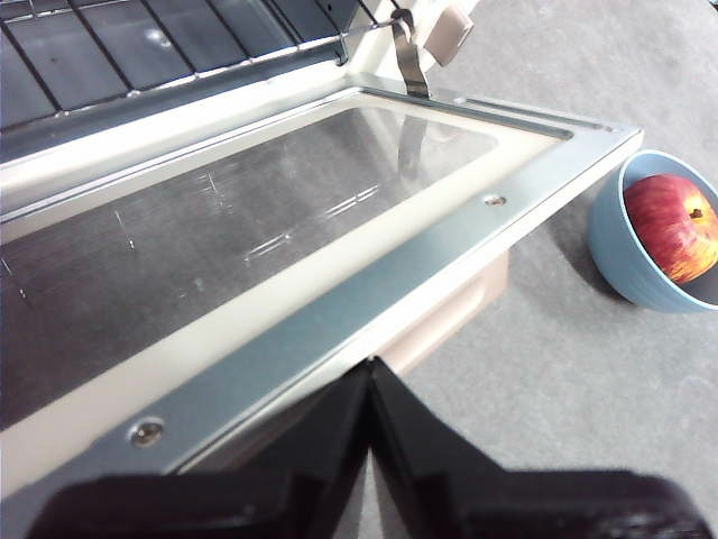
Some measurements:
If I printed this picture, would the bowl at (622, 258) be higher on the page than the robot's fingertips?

yes

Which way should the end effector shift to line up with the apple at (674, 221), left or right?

right

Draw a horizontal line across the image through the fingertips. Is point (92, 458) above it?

no

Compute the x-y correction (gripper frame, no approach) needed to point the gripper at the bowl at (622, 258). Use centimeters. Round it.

17 cm right, then 4 cm down

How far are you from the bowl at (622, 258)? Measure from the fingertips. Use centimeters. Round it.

27 cm

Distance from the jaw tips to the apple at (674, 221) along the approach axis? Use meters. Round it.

0.22 m

